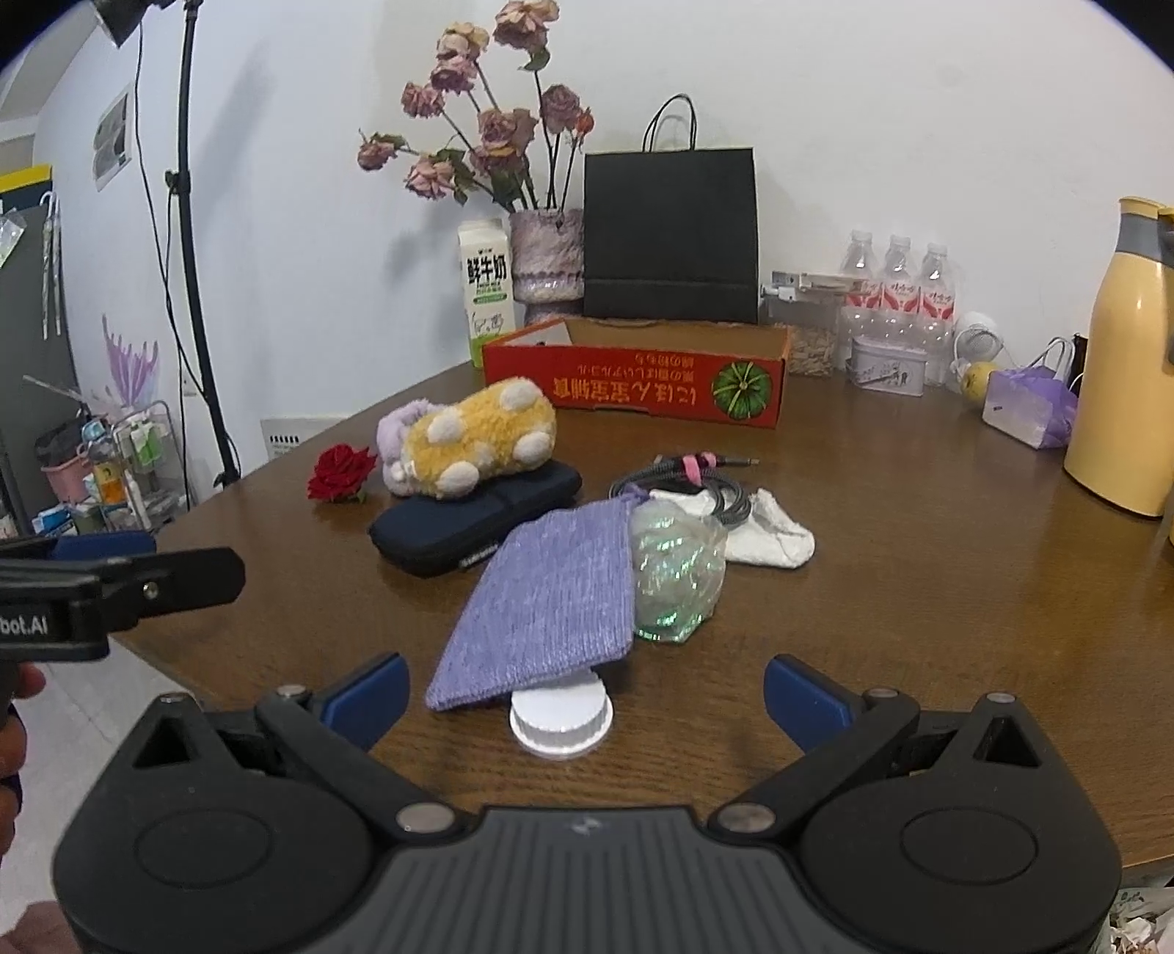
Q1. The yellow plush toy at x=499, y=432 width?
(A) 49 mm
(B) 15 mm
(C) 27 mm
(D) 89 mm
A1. (A)

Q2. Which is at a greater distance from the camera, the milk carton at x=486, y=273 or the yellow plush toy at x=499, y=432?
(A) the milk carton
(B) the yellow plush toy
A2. (A)

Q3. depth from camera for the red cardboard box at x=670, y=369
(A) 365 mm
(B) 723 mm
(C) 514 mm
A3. (C)

